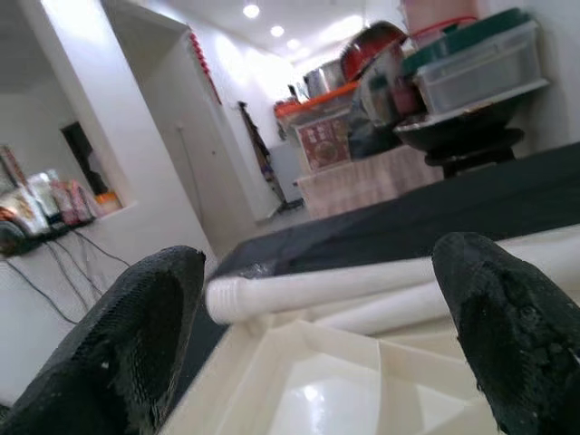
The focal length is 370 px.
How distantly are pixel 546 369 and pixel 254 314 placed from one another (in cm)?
33.1

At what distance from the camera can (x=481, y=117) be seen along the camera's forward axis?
0.89m

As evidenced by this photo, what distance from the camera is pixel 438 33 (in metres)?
1.24

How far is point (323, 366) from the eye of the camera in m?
0.28

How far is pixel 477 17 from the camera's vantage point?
1160 mm

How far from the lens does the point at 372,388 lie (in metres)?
0.24

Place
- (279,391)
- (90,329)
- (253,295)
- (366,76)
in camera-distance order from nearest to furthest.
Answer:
(90,329) → (279,391) → (253,295) → (366,76)

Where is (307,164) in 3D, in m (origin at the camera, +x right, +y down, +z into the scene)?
(0.066, -0.207, 1.408)

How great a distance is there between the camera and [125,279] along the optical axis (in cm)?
7.5

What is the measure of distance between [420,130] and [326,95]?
46.4 cm

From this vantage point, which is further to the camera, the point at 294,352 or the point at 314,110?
the point at 314,110

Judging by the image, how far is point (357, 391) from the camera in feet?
0.79

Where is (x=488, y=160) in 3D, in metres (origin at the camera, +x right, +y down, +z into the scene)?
(0.524, -0.154, 0.968)

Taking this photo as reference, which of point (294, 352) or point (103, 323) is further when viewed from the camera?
point (294, 352)

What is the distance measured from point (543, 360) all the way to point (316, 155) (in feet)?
4.41

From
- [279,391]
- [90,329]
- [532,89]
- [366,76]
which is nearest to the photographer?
[90,329]

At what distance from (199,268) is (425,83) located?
0.97 meters

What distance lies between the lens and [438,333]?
0.864ft

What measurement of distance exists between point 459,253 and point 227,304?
0.32 meters

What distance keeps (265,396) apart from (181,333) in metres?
0.21

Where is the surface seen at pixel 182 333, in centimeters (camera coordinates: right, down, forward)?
(-2.5, 2.7, 8.5)

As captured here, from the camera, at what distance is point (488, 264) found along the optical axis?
76 millimetres

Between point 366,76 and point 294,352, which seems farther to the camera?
point 366,76
